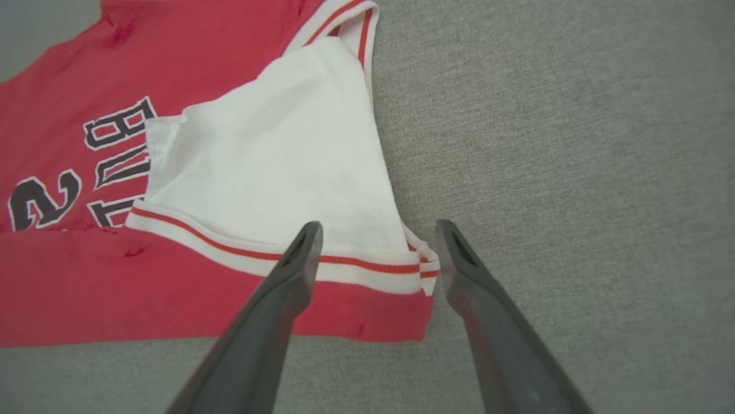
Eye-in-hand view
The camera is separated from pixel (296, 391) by 14.2 cm.
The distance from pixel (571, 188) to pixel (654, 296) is 5.7 cm.
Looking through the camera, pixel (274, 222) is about 14.6 cm away.
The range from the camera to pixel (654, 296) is 11.6 cm.
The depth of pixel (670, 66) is 12.7 cm.
